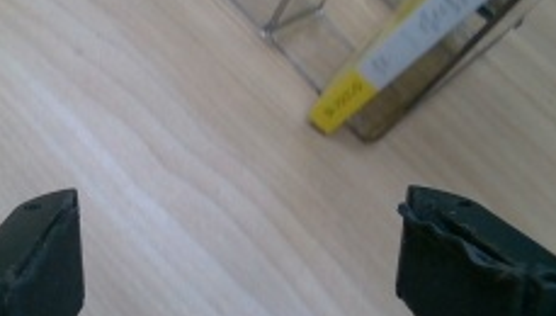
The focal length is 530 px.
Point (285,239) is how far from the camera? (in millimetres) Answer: Its depth is about 227 mm.
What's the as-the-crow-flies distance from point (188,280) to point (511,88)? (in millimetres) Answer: That's roughly 248 mm.
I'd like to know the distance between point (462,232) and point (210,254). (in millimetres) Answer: It's about 136 mm.
